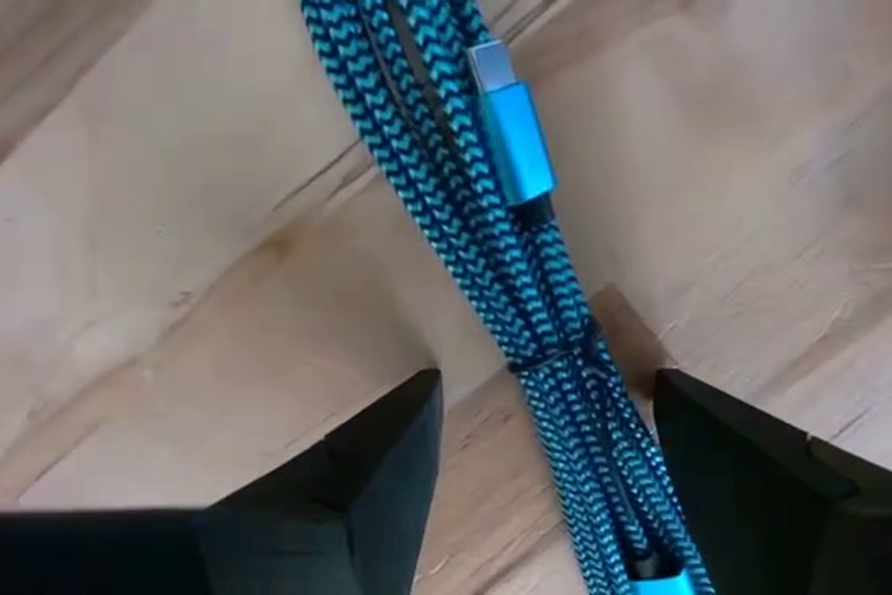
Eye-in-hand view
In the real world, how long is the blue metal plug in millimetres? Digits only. 25
